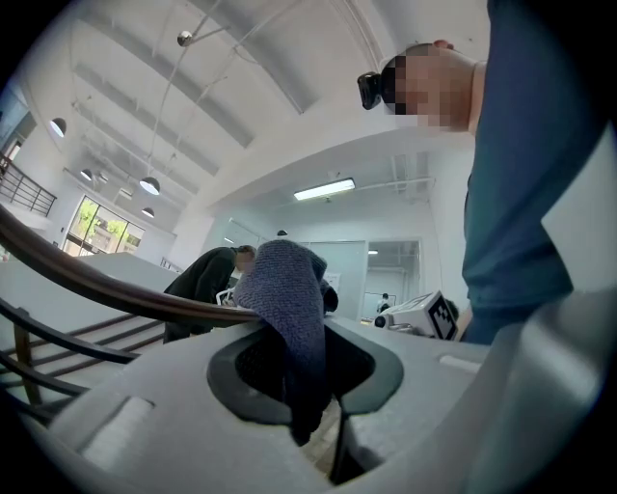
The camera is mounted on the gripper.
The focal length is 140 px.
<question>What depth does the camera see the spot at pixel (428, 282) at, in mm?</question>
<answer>1814</answer>
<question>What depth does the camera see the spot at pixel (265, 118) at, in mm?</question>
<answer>2061</answer>
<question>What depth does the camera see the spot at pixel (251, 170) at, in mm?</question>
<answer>1666</answer>
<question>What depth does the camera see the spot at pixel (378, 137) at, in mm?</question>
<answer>801</answer>
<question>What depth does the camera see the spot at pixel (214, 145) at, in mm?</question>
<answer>2627</answer>
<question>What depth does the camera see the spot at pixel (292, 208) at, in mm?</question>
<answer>4037</answer>
